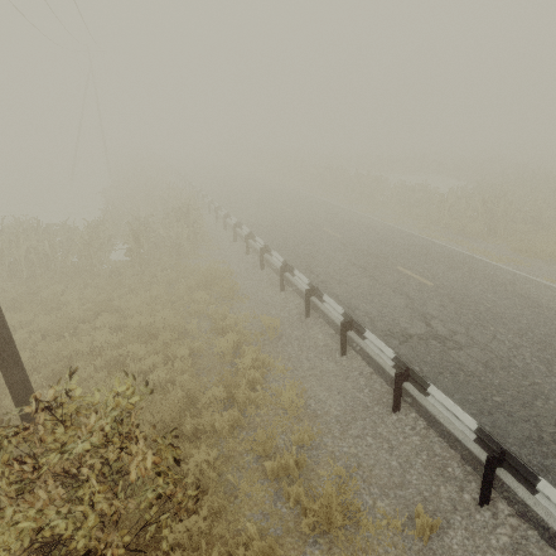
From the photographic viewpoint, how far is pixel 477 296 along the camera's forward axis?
11.6m

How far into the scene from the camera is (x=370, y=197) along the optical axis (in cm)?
2605

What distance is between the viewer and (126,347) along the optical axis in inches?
375

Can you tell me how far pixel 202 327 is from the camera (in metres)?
11.0

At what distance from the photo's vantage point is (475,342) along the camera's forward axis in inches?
367

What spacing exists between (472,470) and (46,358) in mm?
9170

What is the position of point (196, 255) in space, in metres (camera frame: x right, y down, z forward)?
(-3.36, -1.01, 16.59)

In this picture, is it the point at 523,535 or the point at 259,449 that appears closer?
the point at 523,535

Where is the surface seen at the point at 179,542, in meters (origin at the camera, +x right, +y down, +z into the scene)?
(-1.32, 3.53, 5.73)

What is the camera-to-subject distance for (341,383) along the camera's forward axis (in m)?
8.49

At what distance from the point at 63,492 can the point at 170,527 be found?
70.5 inches

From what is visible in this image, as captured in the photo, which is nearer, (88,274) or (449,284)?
(449,284)

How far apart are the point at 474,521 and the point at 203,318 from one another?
7.75m

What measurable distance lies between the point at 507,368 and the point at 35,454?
8.26 metres

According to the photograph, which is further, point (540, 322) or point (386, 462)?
point (540, 322)

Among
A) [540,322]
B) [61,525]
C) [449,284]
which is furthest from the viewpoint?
[449,284]

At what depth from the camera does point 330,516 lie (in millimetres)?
5512

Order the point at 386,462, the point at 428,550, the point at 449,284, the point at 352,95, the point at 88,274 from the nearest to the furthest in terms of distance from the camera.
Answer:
the point at 428,550
the point at 386,462
the point at 449,284
the point at 88,274
the point at 352,95

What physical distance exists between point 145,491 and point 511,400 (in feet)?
21.1

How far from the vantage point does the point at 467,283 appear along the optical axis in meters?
12.5
